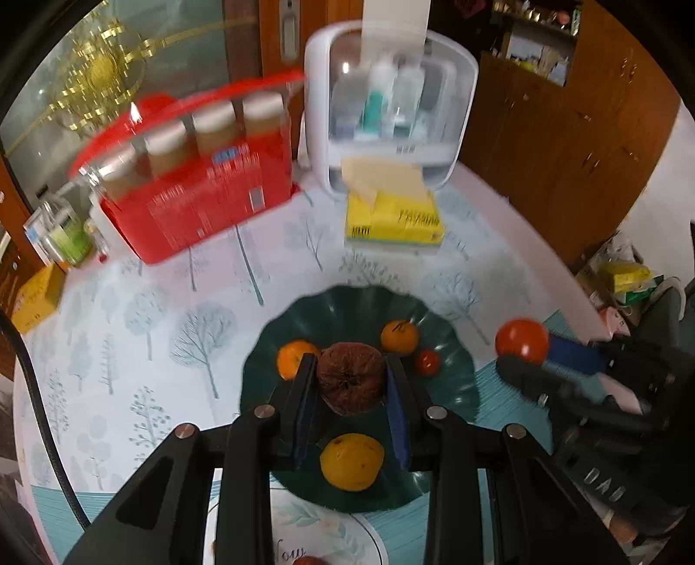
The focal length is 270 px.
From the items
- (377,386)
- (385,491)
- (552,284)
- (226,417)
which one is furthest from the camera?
(552,284)

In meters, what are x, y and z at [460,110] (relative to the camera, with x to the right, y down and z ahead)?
(0.187, -0.300, 0.330)

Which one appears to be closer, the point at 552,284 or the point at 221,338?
the point at 221,338

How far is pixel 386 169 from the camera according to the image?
13.71 inches

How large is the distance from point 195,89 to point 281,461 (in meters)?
0.578

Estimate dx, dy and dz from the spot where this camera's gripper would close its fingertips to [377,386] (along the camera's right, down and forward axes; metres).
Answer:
(0.013, 0.002, -0.030)

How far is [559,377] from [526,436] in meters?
0.057

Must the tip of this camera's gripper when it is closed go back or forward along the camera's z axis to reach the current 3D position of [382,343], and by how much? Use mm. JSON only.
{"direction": "forward", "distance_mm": 142}

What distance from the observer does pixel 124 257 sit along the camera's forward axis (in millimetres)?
353

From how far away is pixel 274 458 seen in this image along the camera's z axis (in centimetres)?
6.2

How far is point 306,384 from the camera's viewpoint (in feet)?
0.297

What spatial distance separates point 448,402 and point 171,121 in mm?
448

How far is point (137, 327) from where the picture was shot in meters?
0.286

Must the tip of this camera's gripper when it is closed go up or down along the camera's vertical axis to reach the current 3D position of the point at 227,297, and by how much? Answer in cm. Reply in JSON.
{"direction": "up", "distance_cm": 3.1}

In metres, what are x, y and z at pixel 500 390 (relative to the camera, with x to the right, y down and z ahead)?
(0.183, 0.115, 0.265)

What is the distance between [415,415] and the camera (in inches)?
2.92

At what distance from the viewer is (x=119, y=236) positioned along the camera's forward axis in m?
0.340

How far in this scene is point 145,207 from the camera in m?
0.253

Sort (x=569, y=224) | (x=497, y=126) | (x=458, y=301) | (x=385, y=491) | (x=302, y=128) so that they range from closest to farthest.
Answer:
(x=385, y=491), (x=458, y=301), (x=302, y=128), (x=569, y=224), (x=497, y=126)

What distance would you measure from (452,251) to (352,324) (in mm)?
200

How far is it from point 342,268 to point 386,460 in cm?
23.9

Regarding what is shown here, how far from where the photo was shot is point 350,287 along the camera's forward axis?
30.5 centimetres

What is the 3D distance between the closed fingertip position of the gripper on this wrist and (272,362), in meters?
0.153

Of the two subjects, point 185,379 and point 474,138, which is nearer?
point 185,379

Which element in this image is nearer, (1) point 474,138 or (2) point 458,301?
(2) point 458,301

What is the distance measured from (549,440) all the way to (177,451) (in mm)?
373

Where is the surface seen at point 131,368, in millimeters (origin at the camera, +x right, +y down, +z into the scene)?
(-278, 96, 253)
